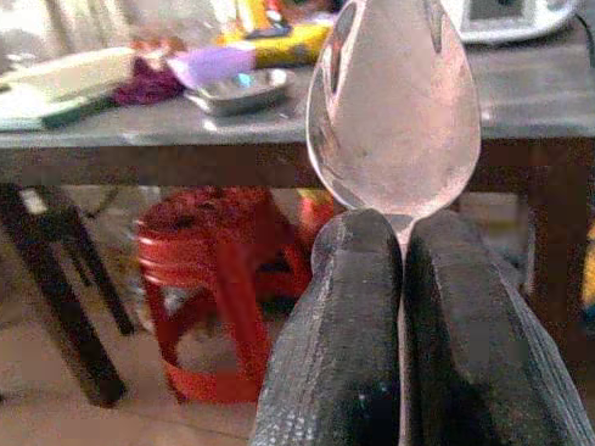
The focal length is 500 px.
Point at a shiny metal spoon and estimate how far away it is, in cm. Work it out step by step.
Location: (396, 92)
Edges: (326, 186), (458, 35)
Span in the image = sqrt((458 - 326)^2 + (186 - 35)^2) = 201 px
Real span: about 4.9 cm
Distance = focal length * real span / span in the image = 500 * 4.9 / 201 = 12.2 cm
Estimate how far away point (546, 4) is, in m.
0.769
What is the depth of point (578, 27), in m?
0.869
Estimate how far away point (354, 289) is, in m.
0.069
